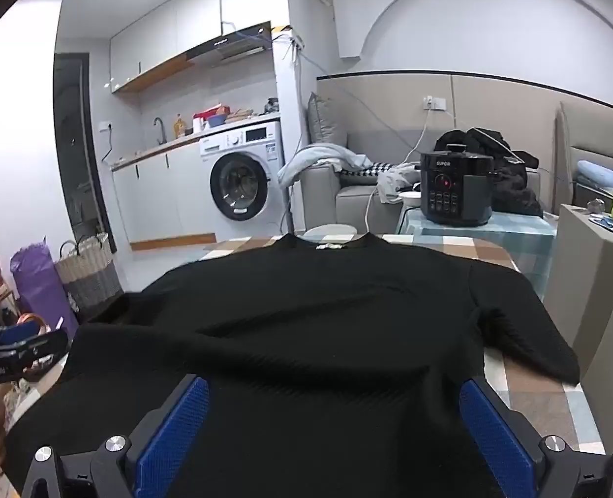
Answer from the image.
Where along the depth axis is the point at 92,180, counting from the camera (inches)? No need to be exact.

In this image, the depth of the point at 92,180 is roughly 90 inches.

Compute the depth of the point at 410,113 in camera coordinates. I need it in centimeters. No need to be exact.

The depth of the point at 410,113 is 210 centimeters.

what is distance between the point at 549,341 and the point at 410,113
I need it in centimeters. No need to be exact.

A string stretched from the point at 549,341 to the point at 410,113 would measure 226 centimeters.

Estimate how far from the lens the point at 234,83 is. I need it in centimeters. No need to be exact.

In camera coordinates, the point at 234,83 has a depth of 236 centimeters.

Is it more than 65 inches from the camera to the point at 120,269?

yes

